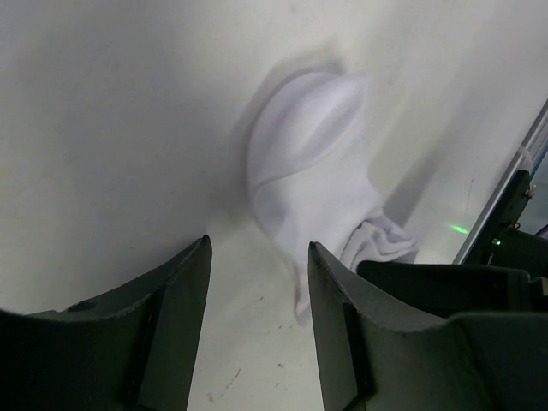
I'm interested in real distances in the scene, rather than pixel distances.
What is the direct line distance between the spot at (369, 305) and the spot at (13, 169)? approx. 0.107 m
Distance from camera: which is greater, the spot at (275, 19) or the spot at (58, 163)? the spot at (275, 19)
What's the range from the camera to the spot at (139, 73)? approx. 0.112 m
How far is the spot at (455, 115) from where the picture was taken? approx. 0.264 m
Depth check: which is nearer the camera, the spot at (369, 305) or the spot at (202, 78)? the spot at (369, 305)
